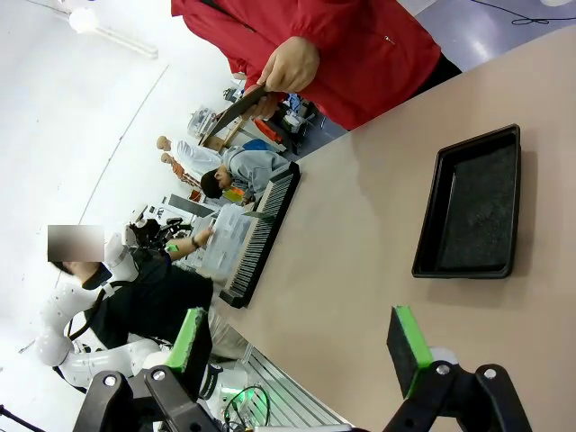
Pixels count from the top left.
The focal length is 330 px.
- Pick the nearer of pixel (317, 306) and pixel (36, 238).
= pixel (317, 306)
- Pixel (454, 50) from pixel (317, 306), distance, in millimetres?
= 2259
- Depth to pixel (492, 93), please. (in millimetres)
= 396
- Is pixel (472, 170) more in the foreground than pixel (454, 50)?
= Yes.
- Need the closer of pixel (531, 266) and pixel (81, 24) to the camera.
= pixel (531, 266)
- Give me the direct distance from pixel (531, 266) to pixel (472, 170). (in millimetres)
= 162
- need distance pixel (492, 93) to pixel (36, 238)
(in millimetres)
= 5763
